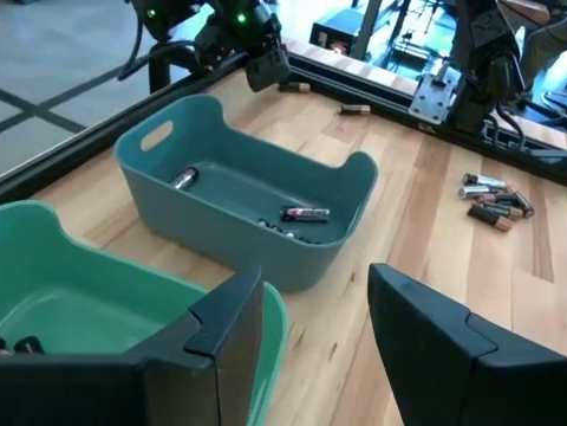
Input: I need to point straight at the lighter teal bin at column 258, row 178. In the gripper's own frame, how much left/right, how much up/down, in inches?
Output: To center the lighter teal bin at column 258, row 178 on the tool axis, the gripper moves 1.5 inches left and 1.9 inches down.
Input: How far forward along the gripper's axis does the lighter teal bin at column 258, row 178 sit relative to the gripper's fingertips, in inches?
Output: Ignoring sideways offset, the lighter teal bin at column 258, row 178 is ahead of the fingertips along the gripper's axis by 12.2 inches.
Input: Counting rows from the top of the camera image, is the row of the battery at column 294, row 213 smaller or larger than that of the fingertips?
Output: The row number is smaller for the battery at column 294, row 213.
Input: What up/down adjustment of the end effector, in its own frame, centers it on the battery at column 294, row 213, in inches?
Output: For the arm to point straight at the battery at column 294, row 213, its up/down shift in the gripper's frame is 2.8 inches down.
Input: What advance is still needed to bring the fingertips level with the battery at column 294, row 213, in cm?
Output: The forward distance from the fingertips along the tool axis to the battery at column 294, row 213 is 26.2 centimeters.
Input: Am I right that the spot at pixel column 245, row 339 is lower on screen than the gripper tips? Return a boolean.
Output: True.
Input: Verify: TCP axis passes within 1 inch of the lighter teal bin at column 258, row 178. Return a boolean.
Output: false
